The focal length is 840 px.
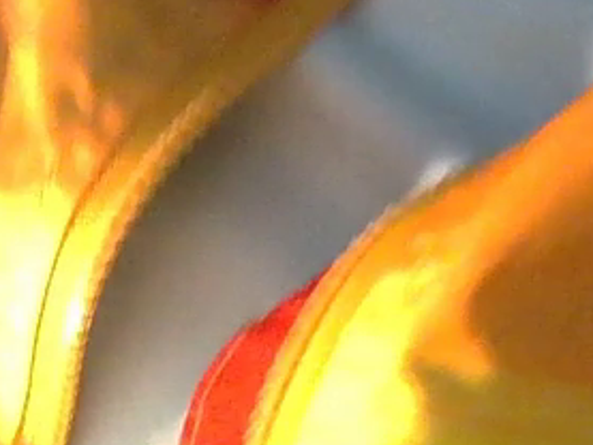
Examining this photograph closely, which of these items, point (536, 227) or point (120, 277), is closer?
point (536, 227)

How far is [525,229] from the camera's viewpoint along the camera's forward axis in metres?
0.11

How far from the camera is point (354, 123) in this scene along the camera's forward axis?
0.16 meters

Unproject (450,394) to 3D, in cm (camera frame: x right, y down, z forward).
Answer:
(2.0, 2.2, 10.5)

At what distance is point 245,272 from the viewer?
158 millimetres

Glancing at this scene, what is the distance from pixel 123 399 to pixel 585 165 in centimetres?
9.9

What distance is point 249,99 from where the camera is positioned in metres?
0.16

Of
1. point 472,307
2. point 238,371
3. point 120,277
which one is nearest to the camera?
point 472,307

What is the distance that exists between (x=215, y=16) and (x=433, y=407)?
0.275ft

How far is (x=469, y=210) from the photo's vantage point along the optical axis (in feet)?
0.36

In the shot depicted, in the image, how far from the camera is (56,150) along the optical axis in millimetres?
146

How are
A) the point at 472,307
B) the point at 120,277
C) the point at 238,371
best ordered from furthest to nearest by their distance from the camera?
the point at 120,277 → the point at 238,371 → the point at 472,307

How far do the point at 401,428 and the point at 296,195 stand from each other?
0.06 m

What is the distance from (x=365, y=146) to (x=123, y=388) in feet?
0.21

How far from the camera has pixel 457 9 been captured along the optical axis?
0.15m

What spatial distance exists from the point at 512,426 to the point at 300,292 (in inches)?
1.84

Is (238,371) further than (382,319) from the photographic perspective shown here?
Yes

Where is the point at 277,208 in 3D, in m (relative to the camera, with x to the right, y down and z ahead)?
(-0.003, -0.002, 0.158)

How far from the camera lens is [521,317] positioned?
10.5cm

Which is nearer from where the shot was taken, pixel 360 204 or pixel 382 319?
pixel 382 319

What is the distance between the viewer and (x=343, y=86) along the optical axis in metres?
0.16

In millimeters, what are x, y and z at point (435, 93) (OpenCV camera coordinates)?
(25, -23, 152)

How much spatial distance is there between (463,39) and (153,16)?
5.6 cm
